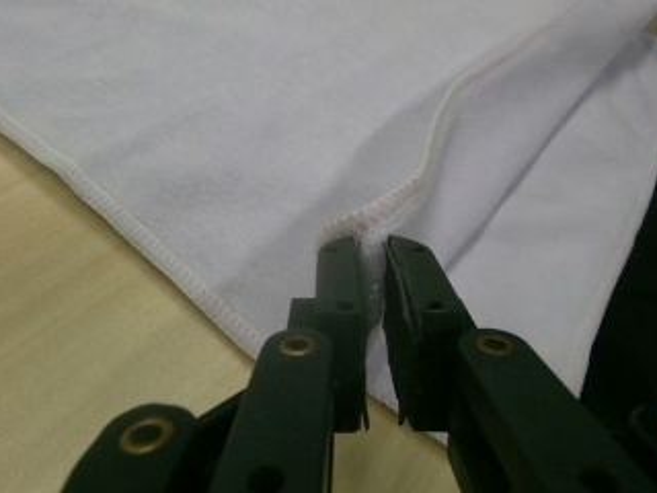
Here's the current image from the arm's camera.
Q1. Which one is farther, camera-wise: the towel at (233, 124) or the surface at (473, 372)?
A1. towel at (233, 124)

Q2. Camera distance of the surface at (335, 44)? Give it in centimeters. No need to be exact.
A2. 25

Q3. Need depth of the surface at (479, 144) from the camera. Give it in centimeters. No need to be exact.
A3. 19

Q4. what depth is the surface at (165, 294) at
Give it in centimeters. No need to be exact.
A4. 15

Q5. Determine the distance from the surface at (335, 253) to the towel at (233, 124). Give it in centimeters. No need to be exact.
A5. 12

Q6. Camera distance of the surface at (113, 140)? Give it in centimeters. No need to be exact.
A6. 18

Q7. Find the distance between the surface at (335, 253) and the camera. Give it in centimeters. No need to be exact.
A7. 10

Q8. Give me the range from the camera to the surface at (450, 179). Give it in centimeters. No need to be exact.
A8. 18

